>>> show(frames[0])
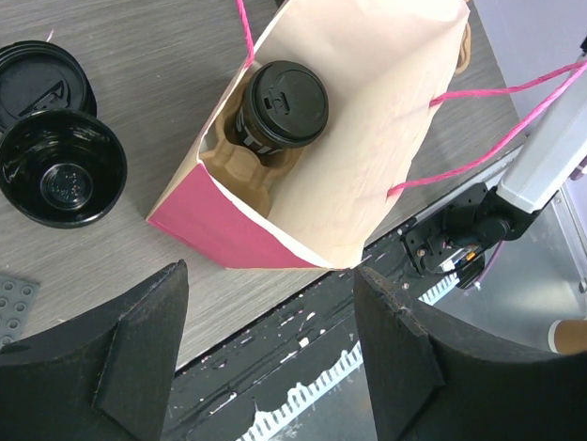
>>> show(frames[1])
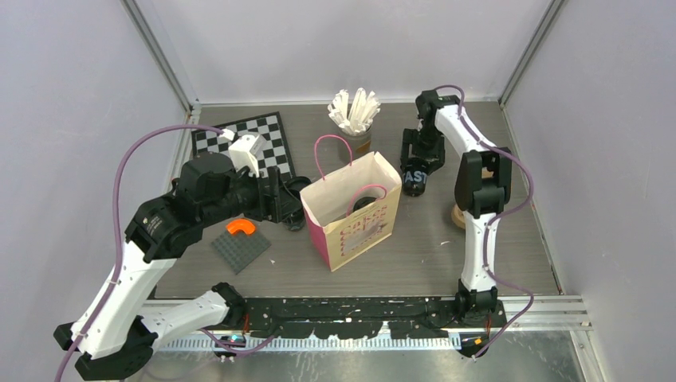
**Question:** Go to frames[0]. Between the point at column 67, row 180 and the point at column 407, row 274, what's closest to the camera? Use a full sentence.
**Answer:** Between the point at column 67, row 180 and the point at column 407, row 274, the one that comes first in depth is the point at column 67, row 180.

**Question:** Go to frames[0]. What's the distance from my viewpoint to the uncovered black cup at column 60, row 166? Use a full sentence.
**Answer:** The uncovered black cup at column 60, row 166 is at a depth of 0.372 m.

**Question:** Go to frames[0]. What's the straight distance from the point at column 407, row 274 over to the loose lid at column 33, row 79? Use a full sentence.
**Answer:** The actual distance between the point at column 407, row 274 and the loose lid at column 33, row 79 is close to 0.515 m.

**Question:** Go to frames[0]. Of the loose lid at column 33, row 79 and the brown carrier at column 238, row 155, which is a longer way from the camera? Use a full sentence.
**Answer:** In terms of distance to the camera, between the loose lid at column 33, row 79 and the brown carrier at column 238, row 155 the larger belongs to the brown carrier.

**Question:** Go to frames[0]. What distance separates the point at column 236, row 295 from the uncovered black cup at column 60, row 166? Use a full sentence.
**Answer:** The point at column 236, row 295 and the uncovered black cup at column 60, row 166 are 0.233 m apart.

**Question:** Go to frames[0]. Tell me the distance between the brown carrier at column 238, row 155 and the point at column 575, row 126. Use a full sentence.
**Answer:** As the crow flies, the brown carrier at column 238, row 155 to the point at column 575, row 126 is 0.347 m.

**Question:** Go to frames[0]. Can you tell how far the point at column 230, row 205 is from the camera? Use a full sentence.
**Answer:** Seen from the camera, the point at column 230, row 205 lies at a depth of 0.219 m.

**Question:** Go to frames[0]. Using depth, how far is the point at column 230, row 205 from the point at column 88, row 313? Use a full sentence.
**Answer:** The point at column 88, row 313 lies at a distance from the point at column 230, row 205 of about 0.130 m.

